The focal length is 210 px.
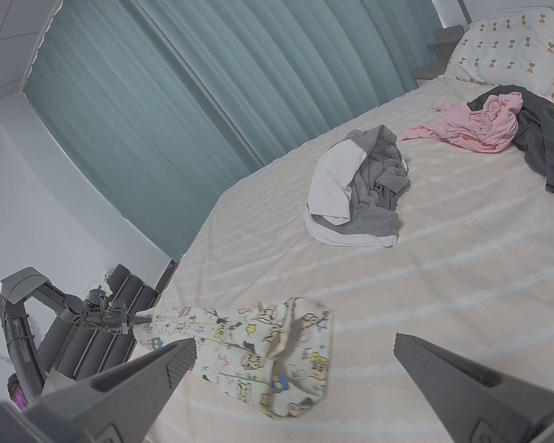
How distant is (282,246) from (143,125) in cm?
173.9

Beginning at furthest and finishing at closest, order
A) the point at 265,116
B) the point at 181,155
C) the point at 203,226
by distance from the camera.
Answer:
1. the point at 181,155
2. the point at 265,116
3. the point at 203,226

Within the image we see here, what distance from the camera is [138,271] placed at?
2.043m

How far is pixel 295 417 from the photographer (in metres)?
0.236

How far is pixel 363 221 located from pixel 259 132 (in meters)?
1.322

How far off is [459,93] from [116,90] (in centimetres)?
227.7

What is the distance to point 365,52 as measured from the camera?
43.76 inches

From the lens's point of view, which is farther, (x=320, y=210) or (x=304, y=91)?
(x=304, y=91)

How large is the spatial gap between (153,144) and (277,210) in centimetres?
150.6

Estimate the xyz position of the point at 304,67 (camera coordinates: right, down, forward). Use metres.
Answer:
(0.168, -1.029, 1.226)

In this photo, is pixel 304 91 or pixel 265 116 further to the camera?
pixel 265 116

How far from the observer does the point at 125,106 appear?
4.755 feet

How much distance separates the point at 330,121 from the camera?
141.1cm

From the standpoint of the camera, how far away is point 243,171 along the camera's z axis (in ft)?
5.610

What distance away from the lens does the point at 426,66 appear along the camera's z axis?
111.4 cm

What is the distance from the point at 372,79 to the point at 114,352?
118.96 inches

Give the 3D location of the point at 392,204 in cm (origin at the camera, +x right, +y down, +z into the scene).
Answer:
(25.7, -4.0, 42.9)

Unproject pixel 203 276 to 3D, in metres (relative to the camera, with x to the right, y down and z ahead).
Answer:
(-0.278, 0.203, 0.758)

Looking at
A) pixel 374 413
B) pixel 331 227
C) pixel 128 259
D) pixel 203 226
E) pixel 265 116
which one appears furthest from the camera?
pixel 128 259

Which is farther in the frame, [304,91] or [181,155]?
[181,155]

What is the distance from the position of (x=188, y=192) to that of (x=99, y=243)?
1092mm

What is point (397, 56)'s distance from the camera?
111.7 cm

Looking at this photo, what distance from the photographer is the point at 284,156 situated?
1.334 meters
